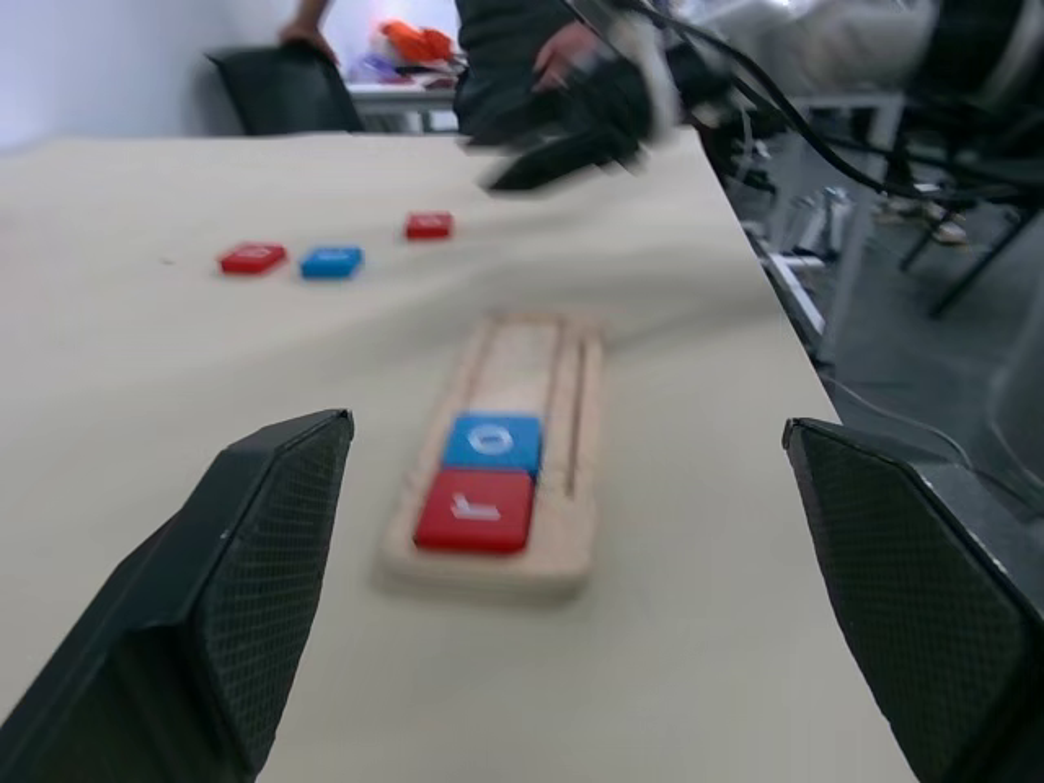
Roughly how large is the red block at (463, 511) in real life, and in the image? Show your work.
Real size ≈ 3.1 cm
Opposite edges: (423, 510), (531, 513)
Apparent size = sqrt((531 - 423)^2 + (513 - 510)^2) = 108 px
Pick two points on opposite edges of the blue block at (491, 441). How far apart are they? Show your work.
Real size ≈ 3.0 cm
Opposite edges: (450, 437), (541, 447)
Apparent size = sqrt((541 - 450)^2 + (447 - 437)^2) = 92 px
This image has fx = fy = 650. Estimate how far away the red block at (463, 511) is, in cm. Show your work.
Distance from the camera = focal length * real size / apparent size = 650 * 3.1 / 108 = 18.7 cm
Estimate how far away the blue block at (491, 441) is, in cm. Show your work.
Distance from the camera = focal length * real size / apparent size = 650 * 3.0 / 92 = 21.2 cm
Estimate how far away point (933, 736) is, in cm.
6.6
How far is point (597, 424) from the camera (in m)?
0.22
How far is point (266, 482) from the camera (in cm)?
7.0
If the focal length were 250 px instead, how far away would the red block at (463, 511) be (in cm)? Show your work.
Distance from the camera = focal length * real size / apparent size = 250 * 3.1 / 108 = 7.2 cm
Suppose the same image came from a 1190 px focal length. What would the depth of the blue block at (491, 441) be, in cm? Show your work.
Distance from the camera = focal length * real size / apparent size = 1190 * 3.0 / 92 = 38.8 cm
